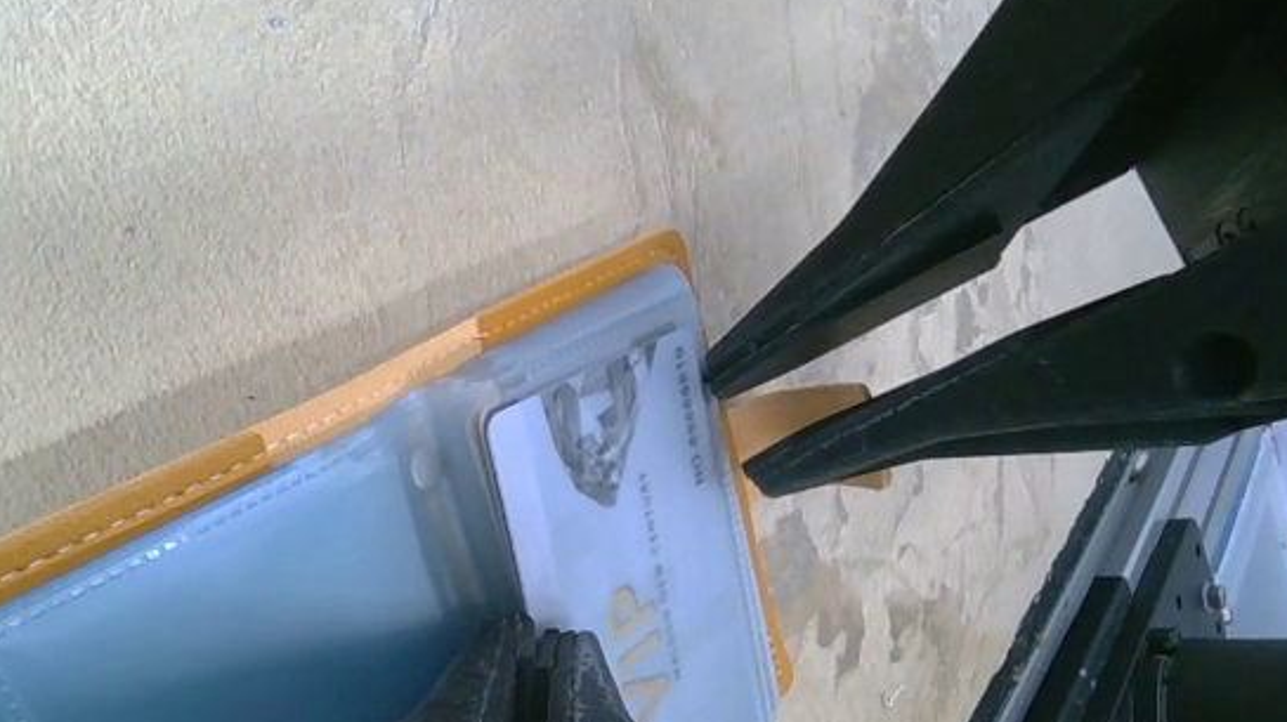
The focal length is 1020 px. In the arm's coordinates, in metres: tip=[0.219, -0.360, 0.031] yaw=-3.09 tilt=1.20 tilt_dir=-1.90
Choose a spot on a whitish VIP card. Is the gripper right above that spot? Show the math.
Whitish VIP card: pixel (617, 484)
Going straight down, the gripper lands at: (450, 651)
Offset right in the picture ≈ 0.012 m
Offset up in the picture ≈ 0.026 m
Picture right, in the arm's axes = (cos(yaw), sin(yaw)) = (cos(-3.09), sin(-3.09)) = (-0.999, -0.052)
Picture up, in the arm's axes = (-sin(yaw), cos(yaw)) = (0.052, -0.999)
Move = offset right × picture right + offset up × picture up = 0.012 × (-0.999, -0.052) + 0.026 × (0.052, -0.999) = (-0.011, -0.027) m
Goal = tip + move = (0.219, -0.360) + (-0.011, -0.027) = (0.208, -0.387) m
Distance to move = √((-0.011)² + (-0.027)²) = 0.029 m
Lined up (within 0.02 m)? 0.029 ≥ 0.02, so no
